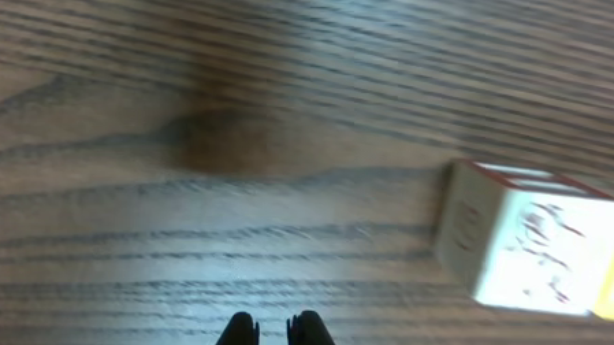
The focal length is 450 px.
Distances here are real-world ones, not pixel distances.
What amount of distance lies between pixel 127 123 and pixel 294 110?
47mm

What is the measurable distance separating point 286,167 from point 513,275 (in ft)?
0.211

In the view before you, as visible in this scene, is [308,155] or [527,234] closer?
[527,234]

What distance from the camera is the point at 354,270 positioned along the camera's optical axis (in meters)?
0.141

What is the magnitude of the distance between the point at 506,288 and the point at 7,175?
0.138m

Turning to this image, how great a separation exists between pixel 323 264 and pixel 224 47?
0.233ft

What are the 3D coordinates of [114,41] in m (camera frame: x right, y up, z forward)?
(-0.052, 0.035, 0.115)

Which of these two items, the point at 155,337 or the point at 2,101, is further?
the point at 155,337

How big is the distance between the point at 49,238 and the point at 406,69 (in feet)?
0.379

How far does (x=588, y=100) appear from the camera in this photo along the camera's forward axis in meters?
0.134

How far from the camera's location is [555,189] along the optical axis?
115mm

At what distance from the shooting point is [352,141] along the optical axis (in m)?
0.129

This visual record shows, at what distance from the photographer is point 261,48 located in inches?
4.71

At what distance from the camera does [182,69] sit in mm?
119

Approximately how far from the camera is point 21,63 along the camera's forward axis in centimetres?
11.3

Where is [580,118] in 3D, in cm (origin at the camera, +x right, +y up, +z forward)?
(7.9, 1.6, 13.5)

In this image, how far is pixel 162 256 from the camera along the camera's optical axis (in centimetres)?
13.3

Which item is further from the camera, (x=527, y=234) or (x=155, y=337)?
(x=155, y=337)

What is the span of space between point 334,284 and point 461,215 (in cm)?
4.4

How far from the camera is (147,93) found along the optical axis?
11.9 centimetres

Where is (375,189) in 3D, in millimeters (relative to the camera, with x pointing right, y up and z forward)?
(20, -5, 134)
